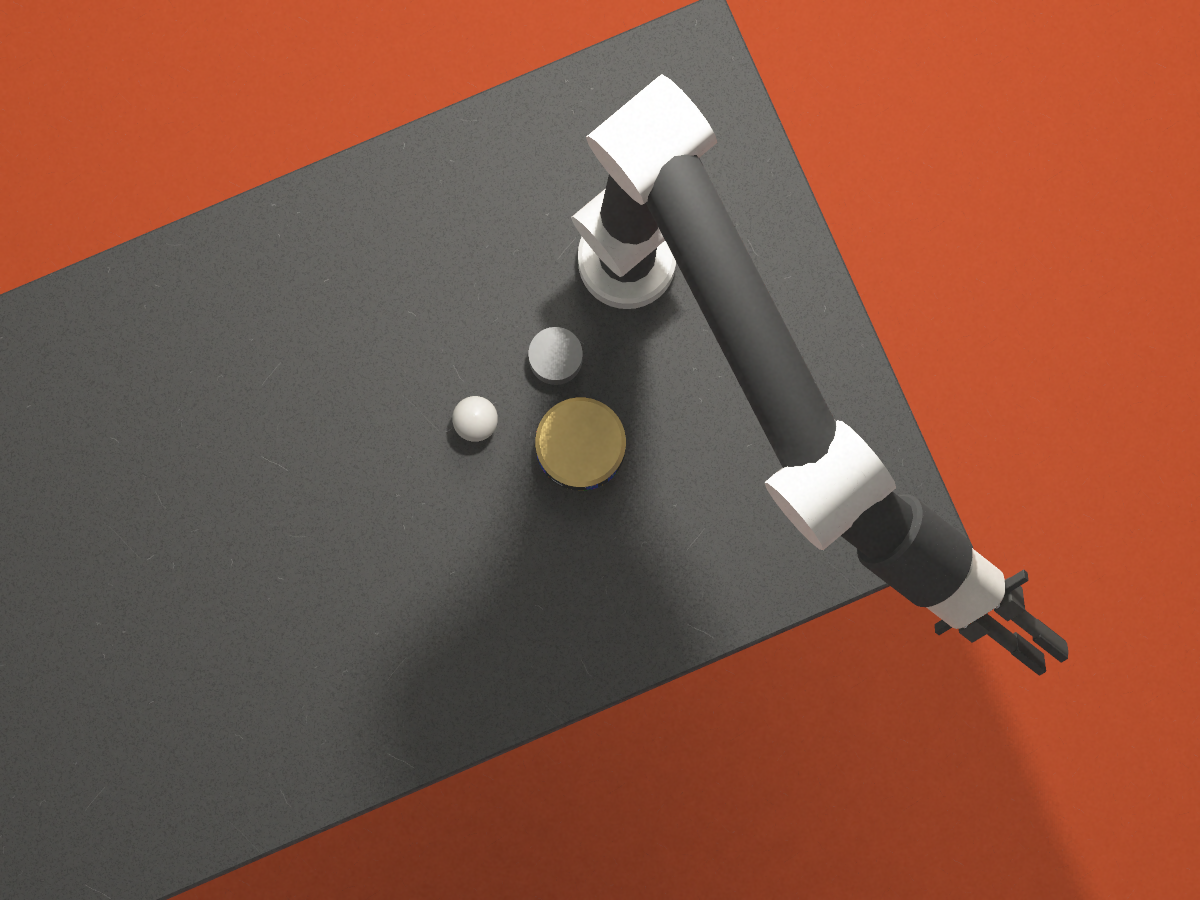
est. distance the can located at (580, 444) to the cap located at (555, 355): 0.09 metres
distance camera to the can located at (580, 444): 3.38 metres
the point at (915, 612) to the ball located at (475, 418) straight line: 1.00 metres
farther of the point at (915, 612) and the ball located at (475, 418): the point at (915, 612)
